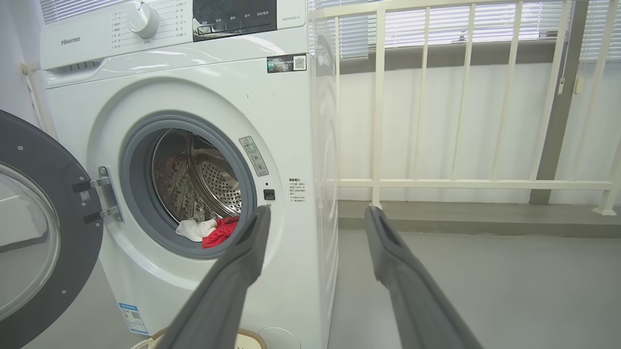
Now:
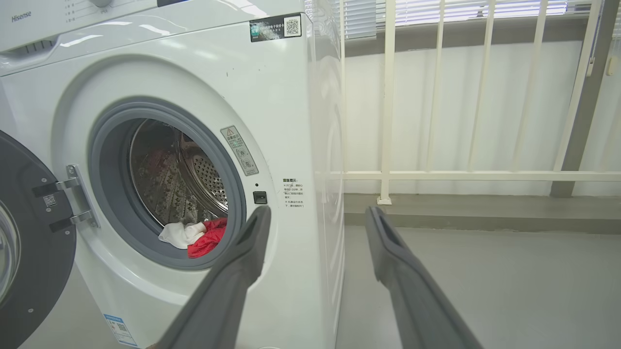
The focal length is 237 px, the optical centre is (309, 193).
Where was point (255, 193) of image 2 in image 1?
[265, 190]
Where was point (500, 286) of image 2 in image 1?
[479, 282]
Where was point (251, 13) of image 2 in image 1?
[273, 50]
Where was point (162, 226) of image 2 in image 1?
[177, 222]
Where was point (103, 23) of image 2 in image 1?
[145, 51]
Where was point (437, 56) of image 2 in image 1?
[422, 75]
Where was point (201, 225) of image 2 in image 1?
[213, 221]
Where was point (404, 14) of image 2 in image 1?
[393, 37]
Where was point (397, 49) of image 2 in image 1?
[386, 68]
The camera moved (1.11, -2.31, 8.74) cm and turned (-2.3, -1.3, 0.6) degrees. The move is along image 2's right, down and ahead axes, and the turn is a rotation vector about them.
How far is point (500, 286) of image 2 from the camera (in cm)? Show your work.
Match in image 1: (479, 282)
Lens distortion: too large to triangulate
Depth by eye ≈ 77.3 cm
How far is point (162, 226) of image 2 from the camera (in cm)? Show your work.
Match in image 1: (177, 222)
Lens distortion: small
With the camera's turn undone = (177, 222) rotated by (2.3, 1.3, -0.6) degrees = (185, 213)
Disparity in x = 185 − 162 = 23 px
Pixels from centre = 185 − 309 = -124 px
Depth = (focal length × move right − pixels from centre × move ahead) ÷ disparity = (237 × 1.11 − (-124) × 8.74) ÷ 23 = (263.07 − (-1083.76)) ÷ 23 = 1346.83 ÷ 23 = 58.6 cm
